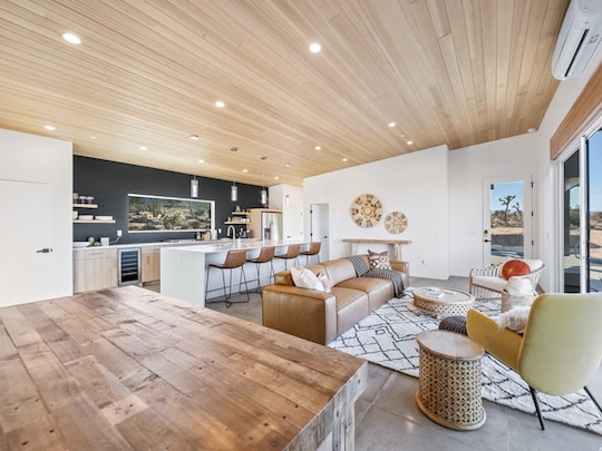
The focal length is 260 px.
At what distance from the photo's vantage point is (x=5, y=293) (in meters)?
4.20

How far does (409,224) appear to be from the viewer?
20.1 ft

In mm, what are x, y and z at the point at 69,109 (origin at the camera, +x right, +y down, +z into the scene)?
(-2856, -1446, 3513)

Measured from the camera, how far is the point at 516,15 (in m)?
2.02

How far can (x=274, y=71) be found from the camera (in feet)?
9.06

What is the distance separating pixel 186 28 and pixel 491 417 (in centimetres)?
363

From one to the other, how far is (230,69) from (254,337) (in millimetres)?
2576

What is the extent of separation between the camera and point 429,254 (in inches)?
228

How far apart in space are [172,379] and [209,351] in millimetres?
218

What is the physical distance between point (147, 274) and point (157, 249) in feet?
1.85

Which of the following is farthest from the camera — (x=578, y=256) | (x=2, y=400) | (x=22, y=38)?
(x=578, y=256)

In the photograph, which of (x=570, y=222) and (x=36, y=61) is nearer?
(x=36, y=61)

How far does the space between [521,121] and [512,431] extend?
16.5 ft

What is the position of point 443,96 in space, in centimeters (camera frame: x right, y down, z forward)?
(191, -173, 337)

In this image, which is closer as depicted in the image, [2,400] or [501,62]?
[2,400]

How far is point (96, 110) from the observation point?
3.57 meters

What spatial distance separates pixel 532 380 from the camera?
4.99 feet

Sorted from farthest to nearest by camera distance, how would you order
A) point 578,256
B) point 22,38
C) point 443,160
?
1. point 443,160
2. point 578,256
3. point 22,38

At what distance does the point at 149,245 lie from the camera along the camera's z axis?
20.2 feet

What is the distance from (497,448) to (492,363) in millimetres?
1022

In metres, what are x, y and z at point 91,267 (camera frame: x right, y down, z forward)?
(-3.97, 0.81, 5.39)

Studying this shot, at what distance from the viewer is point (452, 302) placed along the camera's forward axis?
300cm

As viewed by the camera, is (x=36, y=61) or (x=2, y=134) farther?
(x=2, y=134)
